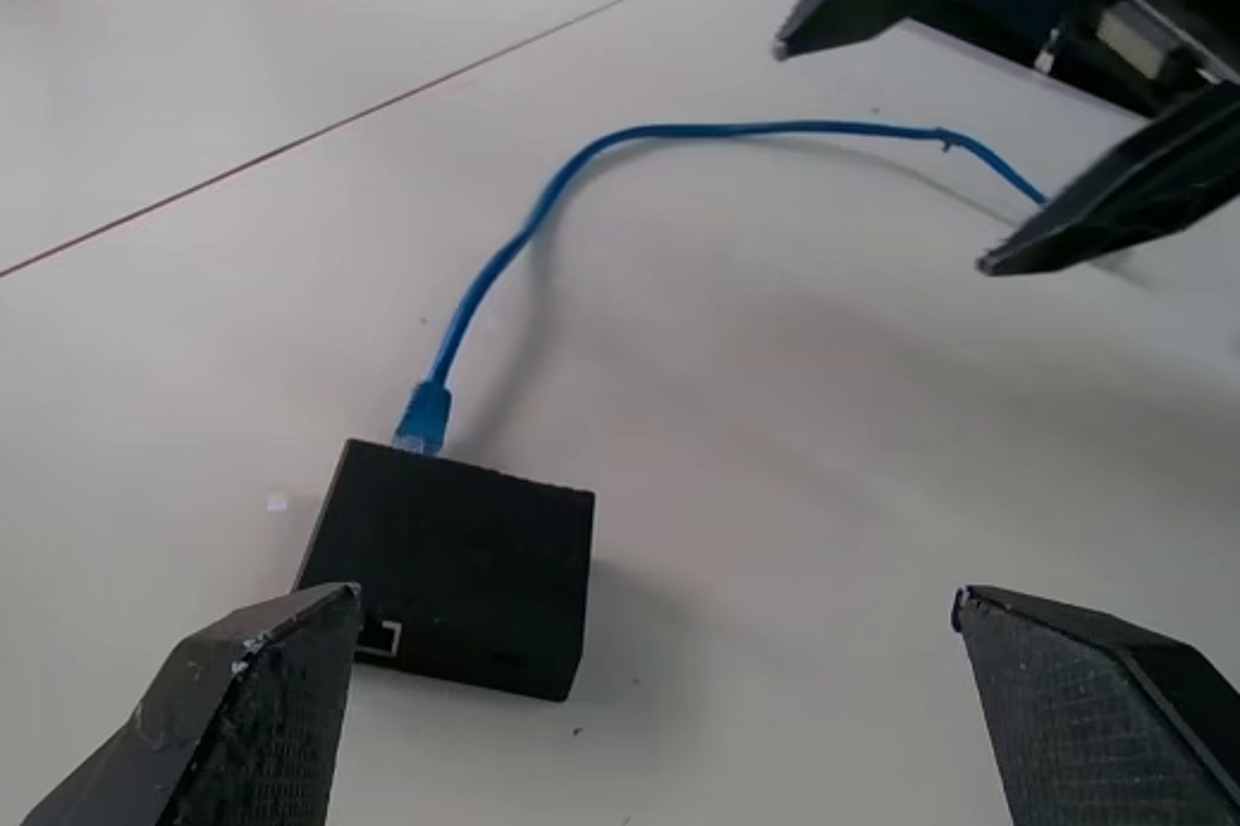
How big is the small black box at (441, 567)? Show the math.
Real size ≈ 5.3 cm
Endpoints: (314, 540), (583, 599)
Apparent size = √((583 − 314)² + (599 − 540)²) = 275 px
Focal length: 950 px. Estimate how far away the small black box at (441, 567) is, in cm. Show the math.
Distance = focal length × real size ÷ apparent size = 950 × 5.3 ÷ 275 = 18.3 cm
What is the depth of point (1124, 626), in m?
0.08
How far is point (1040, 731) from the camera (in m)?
0.09
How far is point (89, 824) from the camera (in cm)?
6.0
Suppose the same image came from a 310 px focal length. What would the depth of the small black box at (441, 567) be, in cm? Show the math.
Distance = focal length × real size ÷ apparent size = 310 × 5.3 ÷ 275 = 6.0 cm
